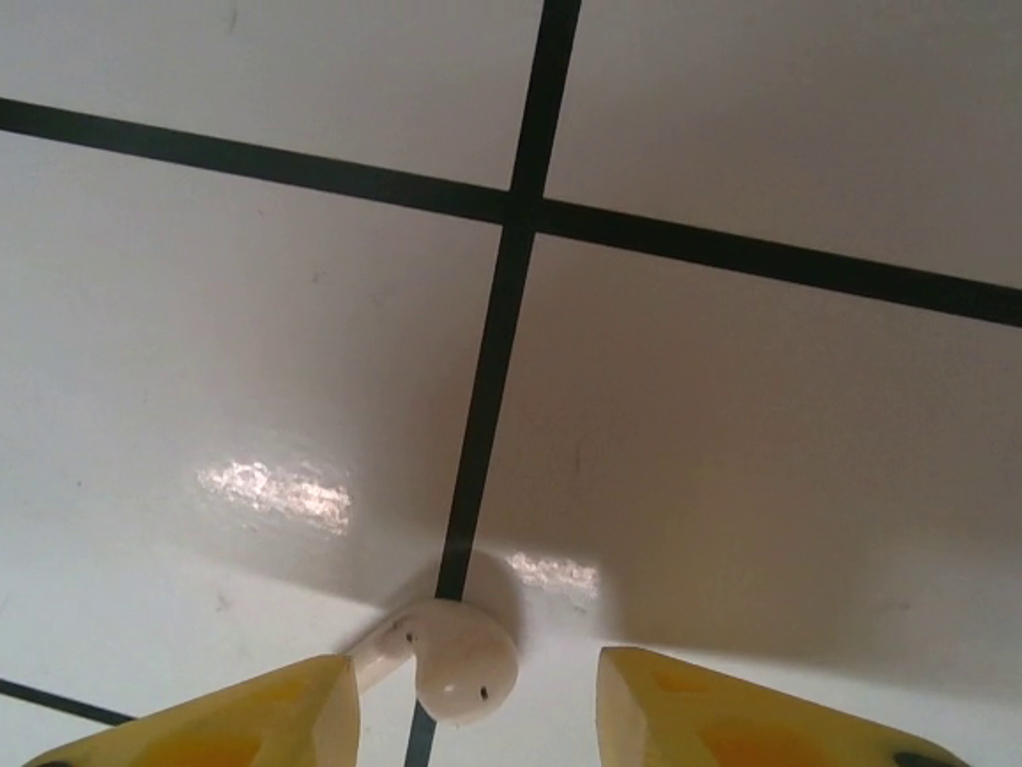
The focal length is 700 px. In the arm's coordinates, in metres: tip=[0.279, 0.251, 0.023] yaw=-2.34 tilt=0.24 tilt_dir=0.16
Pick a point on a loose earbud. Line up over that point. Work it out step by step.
Loose earbud: pixel (460, 663)
Where the gripper would land: (483, 658)
Gap right in the picture ≈ -0.004 m
Gap up in the picture ≈ -0.001 m
Picture right, in the arm's axes = (cos(yaw), sin(yaw)) = (cos(-2.34), sin(-2.34)) = (-0.696, -0.718)
Picture up, in the arm's axes = (-sin(yaw), cos(yaw)) = (0.718, -0.696)
Move = gap right · picture right + gap up · picture up = -0.004 · (-0.696, -0.718) + (-0.001) · (0.718, -0.696) = (0.002, 0.004) m
New position = tip + move = (0.279, 0.251) + (0.002, 0.004) = (0.281, 0.255) m
Distance to move = √(0.002² + 0.004²) = 0.004 m
Lined up already (within 0.02 m)? 0.004 < 0.02, so yes
